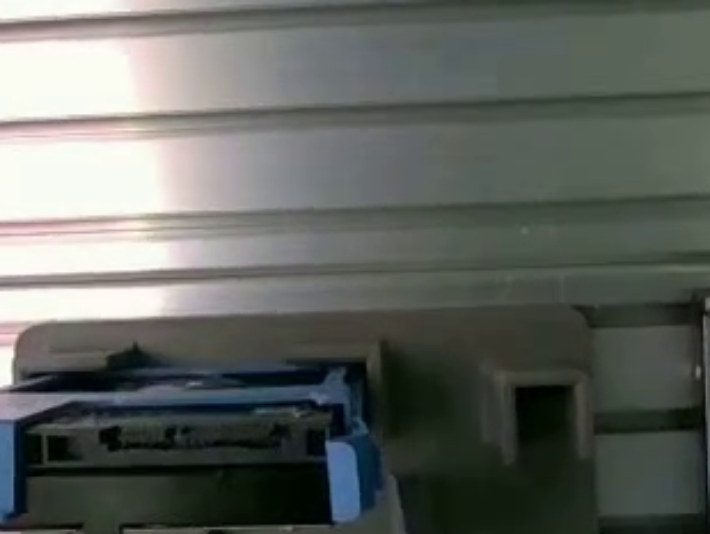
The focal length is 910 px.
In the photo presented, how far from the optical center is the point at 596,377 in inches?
13.63

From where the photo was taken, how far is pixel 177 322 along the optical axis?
344mm

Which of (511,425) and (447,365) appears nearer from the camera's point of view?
(511,425)

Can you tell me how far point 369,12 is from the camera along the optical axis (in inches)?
13.69

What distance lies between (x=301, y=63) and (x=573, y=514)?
0.199 meters

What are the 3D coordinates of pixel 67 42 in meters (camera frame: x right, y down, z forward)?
(-0.113, -0.088, 0.350)

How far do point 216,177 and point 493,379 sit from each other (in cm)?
12.9

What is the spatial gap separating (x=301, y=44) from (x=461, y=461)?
170 mm

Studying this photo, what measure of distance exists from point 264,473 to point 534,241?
0.185 meters

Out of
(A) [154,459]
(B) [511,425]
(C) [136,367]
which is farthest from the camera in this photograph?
(C) [136,367]

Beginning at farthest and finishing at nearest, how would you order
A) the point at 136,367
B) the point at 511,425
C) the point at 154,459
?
the point at 136,367, the point at 511,425, the point at 154,459

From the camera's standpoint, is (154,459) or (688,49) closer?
(154,459)

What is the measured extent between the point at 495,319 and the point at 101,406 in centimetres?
17.0

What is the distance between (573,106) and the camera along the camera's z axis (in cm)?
34.7

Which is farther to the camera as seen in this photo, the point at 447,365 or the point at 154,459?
the point at 447,365

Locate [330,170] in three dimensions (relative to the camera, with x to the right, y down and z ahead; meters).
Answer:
(-0.010, -0.037, 0.348)

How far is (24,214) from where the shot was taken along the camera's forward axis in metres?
0.350

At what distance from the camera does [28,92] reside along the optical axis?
0.350 metres

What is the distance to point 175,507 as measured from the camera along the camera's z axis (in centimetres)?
19.3

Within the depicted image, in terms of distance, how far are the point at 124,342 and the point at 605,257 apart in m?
0.185

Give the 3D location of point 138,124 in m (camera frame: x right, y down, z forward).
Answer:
(-0.085, -0.055, 0.349)

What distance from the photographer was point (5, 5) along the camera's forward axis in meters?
0.350

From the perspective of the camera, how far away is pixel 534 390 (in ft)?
1.062
